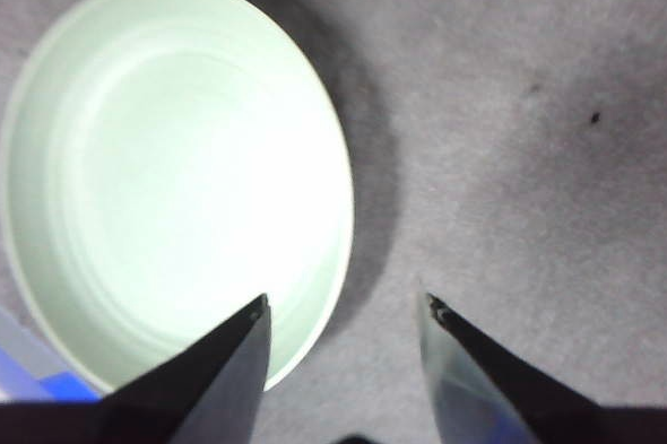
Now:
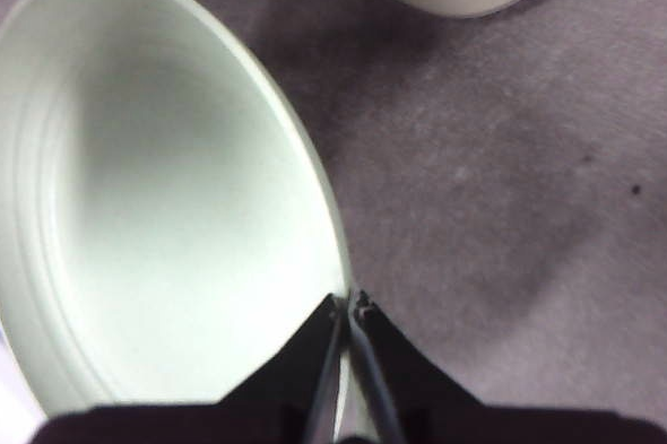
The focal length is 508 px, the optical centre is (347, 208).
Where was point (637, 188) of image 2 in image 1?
[596, 115]
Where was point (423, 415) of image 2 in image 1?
on the gripper
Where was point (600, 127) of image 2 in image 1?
[548, 48]
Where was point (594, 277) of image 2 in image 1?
[554, 226]
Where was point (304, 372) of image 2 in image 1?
on the gripper
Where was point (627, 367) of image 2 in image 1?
[602, 326]
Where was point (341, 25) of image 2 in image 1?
out of view
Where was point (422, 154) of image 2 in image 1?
[351, 106]
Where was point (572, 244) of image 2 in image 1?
[527, 191]
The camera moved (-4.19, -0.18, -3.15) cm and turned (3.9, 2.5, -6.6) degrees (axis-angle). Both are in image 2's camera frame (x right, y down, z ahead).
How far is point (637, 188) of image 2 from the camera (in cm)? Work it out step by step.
Same point in image 1: (596, 115)
Lens distortion: small
Without the rotation = (596, 115) rotated by (-3.9, -2.5, 6.6) degrees = (574, 179)
Shift in x = 574 − 637 = -63 px
Pixels from centre = 574 − 347 = 227 px
Depth = (focal length × move right − pixels from centre × move ahead) / shift = (508 × (-4.19) − 227 × (-3.15)) / (-63) = (-2128.52 − (-715.05)) / (-63) = -1413.47 / (-63) = 22.4 cm
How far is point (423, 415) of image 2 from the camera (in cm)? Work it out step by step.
Same point in image 1: it moves with the camera, so can't triangulate
Depth ≈ 6.3 cm
